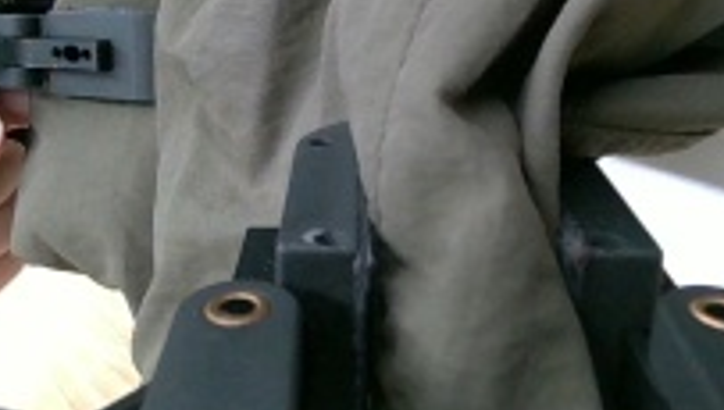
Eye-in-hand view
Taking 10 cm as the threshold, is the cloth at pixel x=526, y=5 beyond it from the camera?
No.

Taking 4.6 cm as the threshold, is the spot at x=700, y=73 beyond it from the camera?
Yes.

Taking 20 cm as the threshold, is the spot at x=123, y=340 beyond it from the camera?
Yes.

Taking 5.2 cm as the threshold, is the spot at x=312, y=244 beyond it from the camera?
Yes.

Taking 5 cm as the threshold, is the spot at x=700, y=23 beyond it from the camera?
Yes.

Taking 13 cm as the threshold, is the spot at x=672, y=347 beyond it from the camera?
No.

